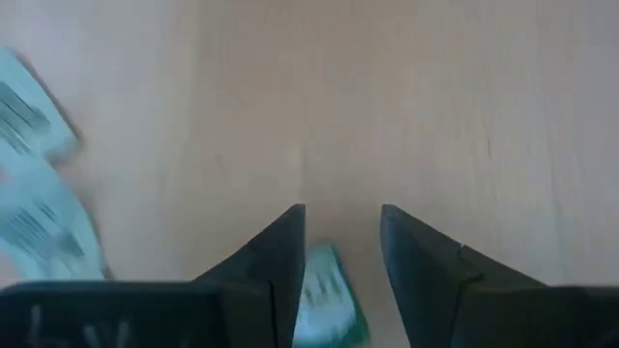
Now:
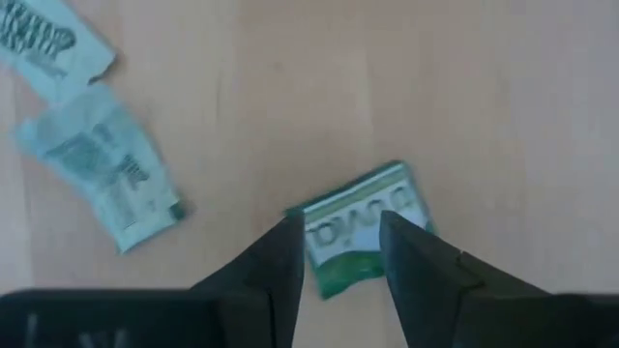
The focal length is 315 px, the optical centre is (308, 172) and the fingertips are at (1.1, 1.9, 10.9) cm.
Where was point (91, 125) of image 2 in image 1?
[35, 201]
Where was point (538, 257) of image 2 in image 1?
out of view
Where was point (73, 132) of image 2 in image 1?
[18, 203]
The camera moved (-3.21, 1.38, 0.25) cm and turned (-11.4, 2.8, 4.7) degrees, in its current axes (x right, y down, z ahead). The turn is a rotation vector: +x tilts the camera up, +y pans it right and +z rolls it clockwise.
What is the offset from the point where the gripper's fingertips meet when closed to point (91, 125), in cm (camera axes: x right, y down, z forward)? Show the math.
Same point in image 1: (35, 201)
Lens distortion: small
With the camera's turn undone = (35, 201) rotated by (11.4, -2.8, -4.7) degrees = (9, 162)
Parallax in x = 9 − 91 = -82 px
Pixels from centre = 9 − 308 = -299 px
Depth = (focal length × move right − pixels from centre × move ahead) / parallax = (315 × (-3.21) − (-299) × 0.25) / (-82) = (-1011.15 − (-74.75)) / (-82) = -936.4 / (-82) = 11.4 cm
Right of the camera = (x − centre x) × depth / focal length = (91 − 308) × 11.4 / 315 = -7.9 cm
Down from the camera = (y − centre y) × depth / focal length = (125 − 172) × 11.4 / 315 = -1.7 cm
From the fingertips = (right, down, depth) − fingertips = (-7.9, -1.7, 11.4) − (1.1, 1.9, 10.9) = (-9.0, -3.6, 0.5) cm
Would closing now pinch that exact spot? no
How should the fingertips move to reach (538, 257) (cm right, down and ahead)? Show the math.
Same point in image 1: out of view, so can't triangulate
Depth ≈ 12.0 cm
Right of the camera ≈ 8.9 cm
Down from the camera ≈ 3.3 cm
From the fingertips = (right, down, depth) − fingertips = (8.9, 3.3, 12.0) − (1.1, 1.9, 10.9) = (7.8, 1.4, 1.1) cm
Would closing now pinch that exact spot? no
